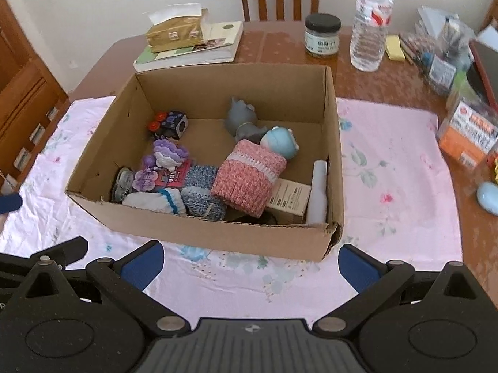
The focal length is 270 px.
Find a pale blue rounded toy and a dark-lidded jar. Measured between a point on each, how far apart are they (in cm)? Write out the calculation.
Pale blue rounded toy: at (278, 140), depth ≈ 33.4 cm
Dark-lidded jar: at (323, 27), depth ≈ 43.7 cm
Gap across the image ≈ 25.5 cm
Depth gap = 43.7 - 33.4 = 10.3 cm
Distance = √(gap across the image² + depth gap²) = √(25.5² + 10.3²) = 27.5 cm
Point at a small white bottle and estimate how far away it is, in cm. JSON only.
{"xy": [317, 202], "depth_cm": 29.9}
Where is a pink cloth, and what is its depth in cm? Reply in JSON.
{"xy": [400, 204], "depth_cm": 31.4}
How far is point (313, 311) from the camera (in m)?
0.264
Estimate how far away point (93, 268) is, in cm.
7.8
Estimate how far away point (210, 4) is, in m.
1.162
